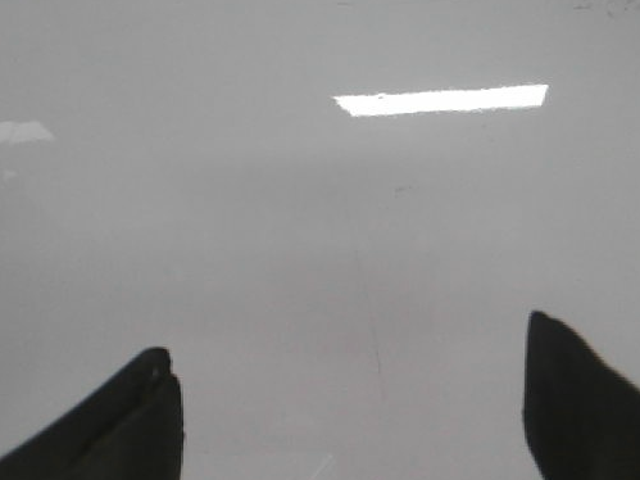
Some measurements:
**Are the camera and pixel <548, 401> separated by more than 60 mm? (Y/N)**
Y.

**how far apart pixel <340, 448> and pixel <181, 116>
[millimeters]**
203 mm.

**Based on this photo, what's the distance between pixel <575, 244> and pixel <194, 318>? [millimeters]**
212 mm.

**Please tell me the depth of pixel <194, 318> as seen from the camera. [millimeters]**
360 mm.

